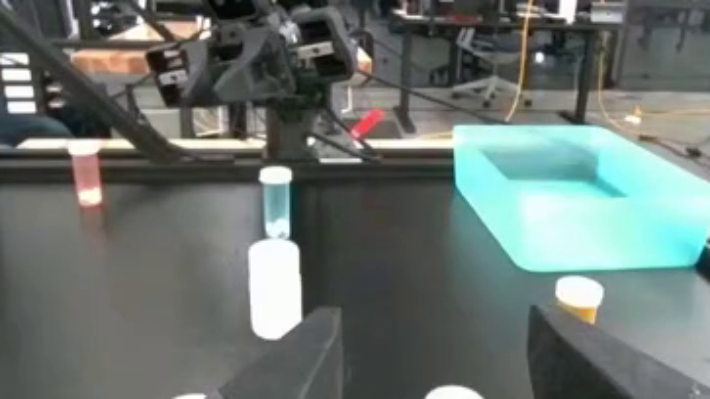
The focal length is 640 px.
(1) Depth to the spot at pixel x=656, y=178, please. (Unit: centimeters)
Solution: 60.8 cm
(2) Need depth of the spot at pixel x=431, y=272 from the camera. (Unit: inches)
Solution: 20.4 in
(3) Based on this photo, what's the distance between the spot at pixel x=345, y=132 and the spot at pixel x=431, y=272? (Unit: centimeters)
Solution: 30.4 cm
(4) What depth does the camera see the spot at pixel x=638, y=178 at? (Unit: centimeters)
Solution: 64.2 cm
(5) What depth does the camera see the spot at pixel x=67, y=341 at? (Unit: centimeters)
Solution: 41.5 cm
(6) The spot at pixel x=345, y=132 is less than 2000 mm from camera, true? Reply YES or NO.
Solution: YES
